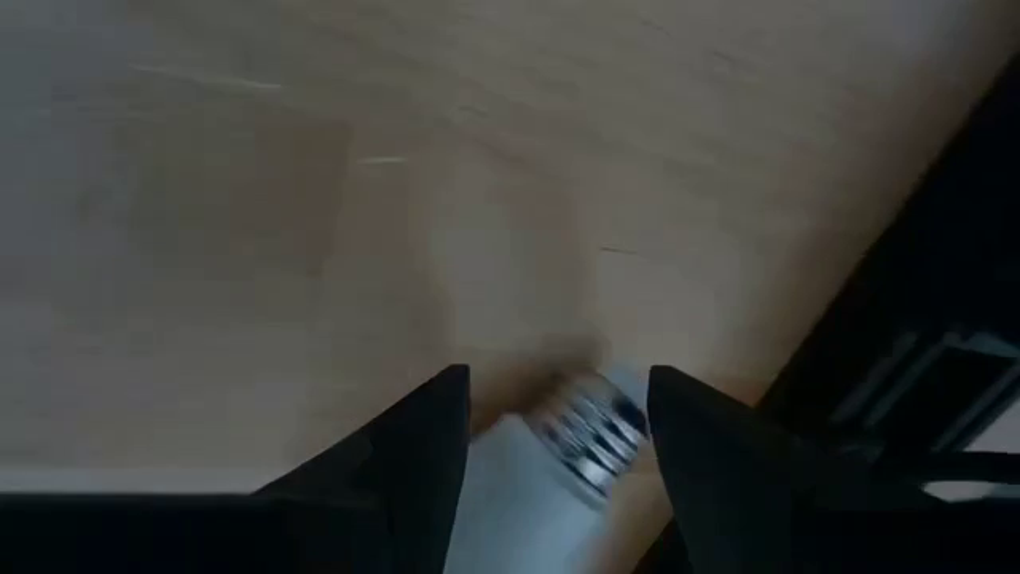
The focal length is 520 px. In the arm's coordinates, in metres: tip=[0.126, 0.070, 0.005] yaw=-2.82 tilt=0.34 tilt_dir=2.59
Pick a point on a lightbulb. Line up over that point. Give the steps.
Lightbulb: at (549, 464)
Where the gripper would land: (536, 314)
Offset right in the image ≈ -0.001 m
Offset up in the image ≈ -0.034 m
Image right, in the arm's axes = (cos(yaw), sin(yaw)) = (cos(-2.82), sin(-2.82)) = (-0.949, -0.316)
Image up, in the arm's axes = (-sin(yaw), cos(yaw)) = (0.316, -0.949)
Move = offset right · image right + offset up · image up = -0.001 · (-0.949, -0.316) + (-0.034) · (0.316, -0.949) = (-0.010, 0.033) m
Target = tip + move = (0.126, 0.070) + (-0.010, 0.033) = (0.116, 0.103) m
Length of the move = √((-0.010)² + 0.033²) = 0.034 m
Lined up before the move (within 0.02 m)? 0.034 ≥ 0.02, so no
